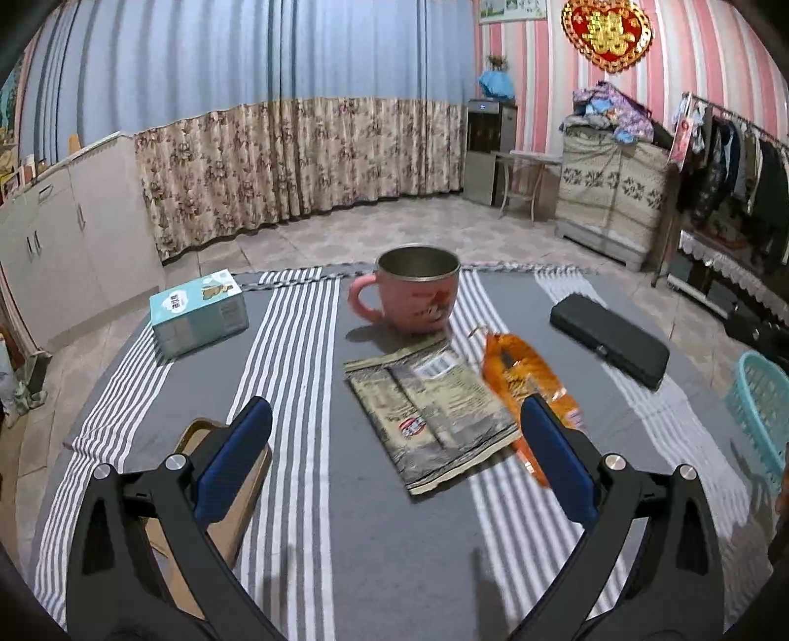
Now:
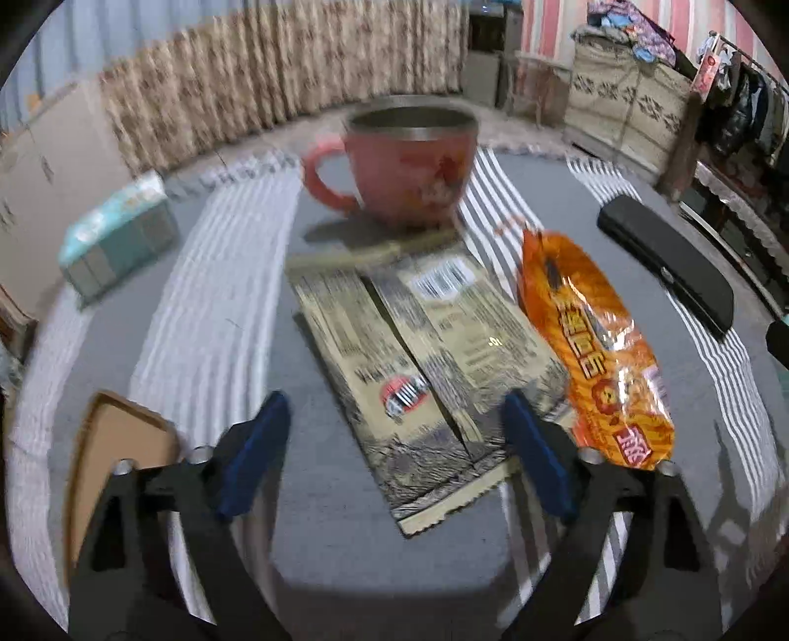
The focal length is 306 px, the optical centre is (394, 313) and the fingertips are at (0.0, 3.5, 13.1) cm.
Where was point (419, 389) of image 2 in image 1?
[420, 423]
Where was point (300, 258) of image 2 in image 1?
[350, 359]
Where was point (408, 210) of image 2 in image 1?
[414, 324]
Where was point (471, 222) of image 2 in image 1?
[455, 328]
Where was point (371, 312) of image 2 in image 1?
[392, 387]
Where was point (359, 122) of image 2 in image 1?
[386, 266]
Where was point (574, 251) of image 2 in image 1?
[521, 345]
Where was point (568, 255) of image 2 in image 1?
[517, 347]
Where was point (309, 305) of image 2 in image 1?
[357, 384]
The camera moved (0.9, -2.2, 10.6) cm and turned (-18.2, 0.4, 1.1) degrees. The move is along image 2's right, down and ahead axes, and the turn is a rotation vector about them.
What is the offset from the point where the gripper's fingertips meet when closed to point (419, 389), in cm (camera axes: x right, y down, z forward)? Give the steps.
Same point in image 1: (420, 423)
Lens distortion: too large to triangulate
Depth by eye ≈ 11.7 cm
Right of the camera = (x - centre x) * depth / focal length = (419 - 394) * 11.7 / 306 = 1.0 cm
Down from the camera = (y - centre y) * depth / focal length = (389 - 313) * 11.7 / 306 = 2.9 cm
Offset = (right, down, depth) - fingertips = (1.0, 2.9, 11.7) - (0.0, 3.5, 13.1) = (1.0, -0.6, -1.4) cm
Between the fingers? yes
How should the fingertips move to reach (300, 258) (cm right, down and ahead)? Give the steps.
Same point in image 1: (350, 359)
Lens distortion: small
Without the rotation = (350, 359) rotated by (18.2, -0.4, -1.1) degrees = (348, 262)
Parallax in x = 348 - 300 = 48 px
Pixels from centre = 348 - 394 = -46 px
Depth = (focal length * move right - pixels from centre * move ahead) / parallax = (306 * 0.9 - (-46) * 10.6) / 48 = (275.4 - (-487.6)) / 48 = 763 / 48 = 15.9 cm
Right of the camera ≈ -5.1 cm
Down from the camera ≈ -3.0 cm
Offset = (right, down, depth) - fingertips = (-5.1, -3.0, 15.9) - (0.0, 3.5, 13.1) = (-5.1, -6.5, 2.8) cm
Between the fingers? no
